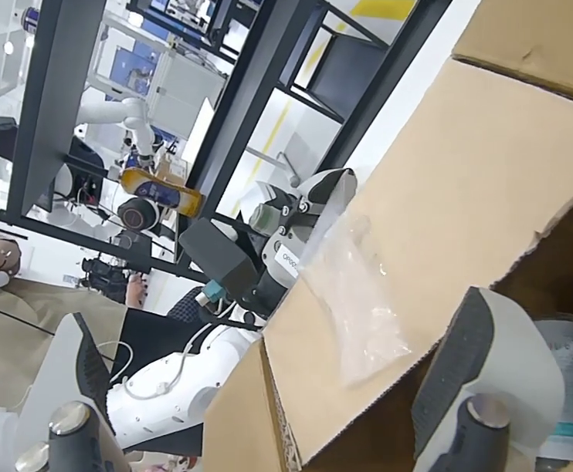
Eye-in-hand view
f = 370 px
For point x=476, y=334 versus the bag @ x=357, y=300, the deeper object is the bag @ x=357, y=300.
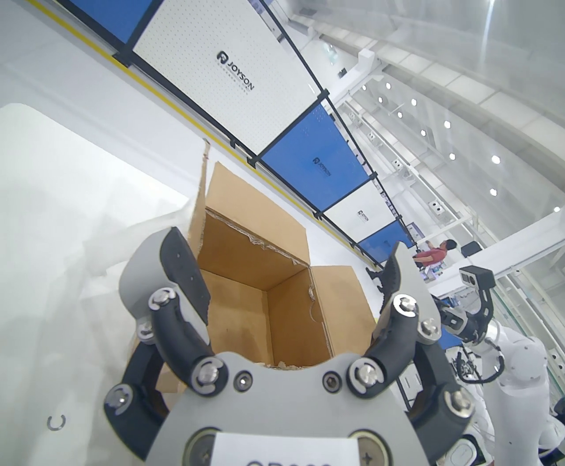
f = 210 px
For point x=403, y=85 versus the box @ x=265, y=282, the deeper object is point x=403, y=85.
